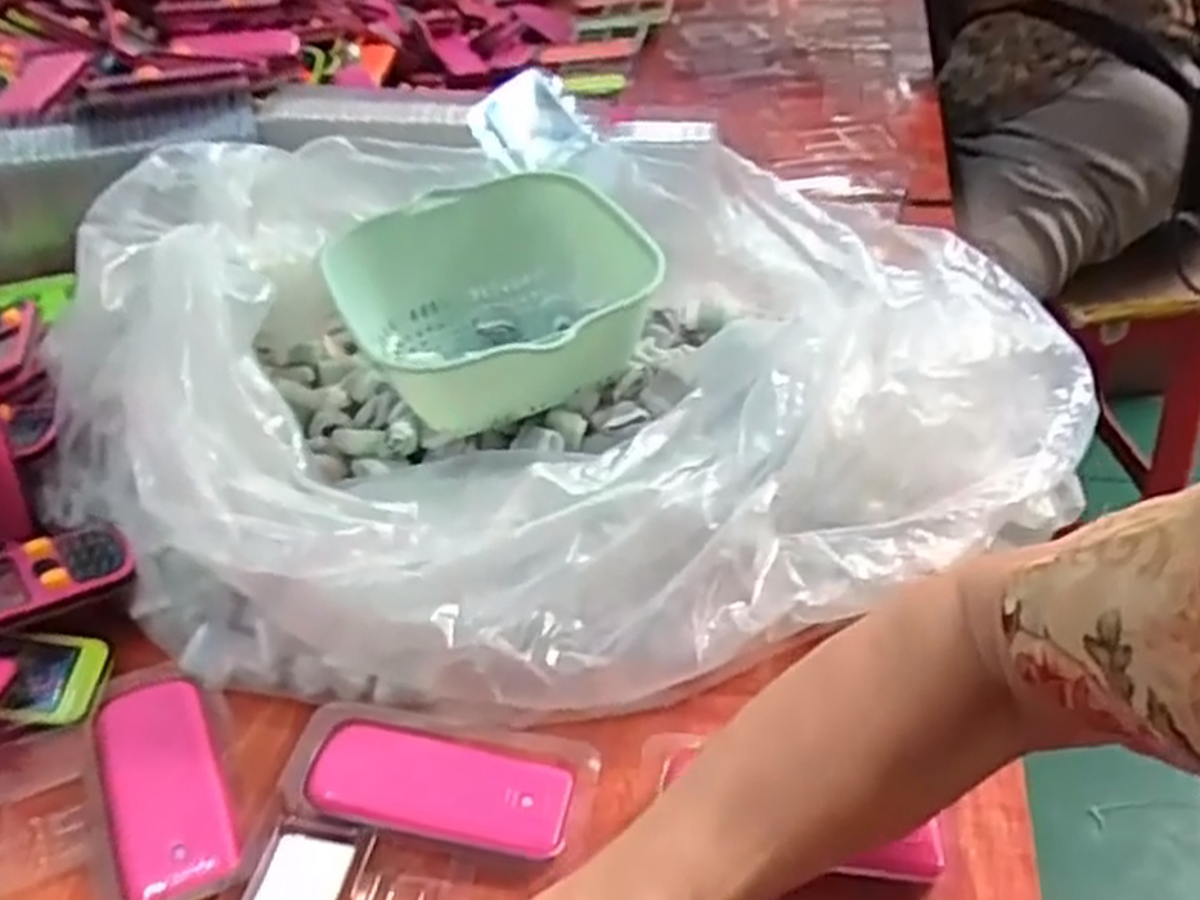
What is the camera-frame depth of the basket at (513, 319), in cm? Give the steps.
Edges: (360, 350), (656, 242)
Real size across the line of sight ≈ 17.4 cm
Apparent size = sqrt((656 - 360)^2 + (350 - 242)^2) = 315 px
Focal length ≈ 1030 px
Depth = focal length * real size / apparent size = 1030 * 17.4 / 315 = 56.9 cm
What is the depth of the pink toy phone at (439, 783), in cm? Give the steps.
Edges: (311, 760), (568, 817)
Real size across the line of sight ≈ 10.7 cm
Apparent size = sqrt((568 - 311)^2 + (817 - 760)^2) = 263 px
Depth = focal length * real size / apparent size = 1030 * 10.7 / 263 = 41.9 cm
